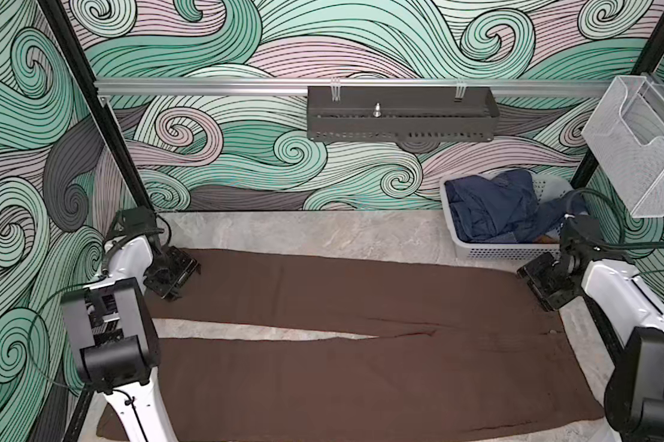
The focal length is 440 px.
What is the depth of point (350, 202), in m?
1.291
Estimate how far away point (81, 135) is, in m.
0.969
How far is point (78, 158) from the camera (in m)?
0.958
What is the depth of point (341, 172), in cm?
119.3
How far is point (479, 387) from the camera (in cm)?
90.1
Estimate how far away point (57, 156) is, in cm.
88.7
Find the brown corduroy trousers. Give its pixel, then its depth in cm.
(478, 366), 92.8 cm
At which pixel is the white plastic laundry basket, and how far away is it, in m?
(545, 186), 1.209 m
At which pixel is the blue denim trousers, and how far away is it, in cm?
(502, 206), 114.8 cm
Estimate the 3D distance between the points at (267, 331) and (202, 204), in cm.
48.7
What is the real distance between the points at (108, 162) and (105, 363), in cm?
69.9
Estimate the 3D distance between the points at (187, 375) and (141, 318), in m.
0.404
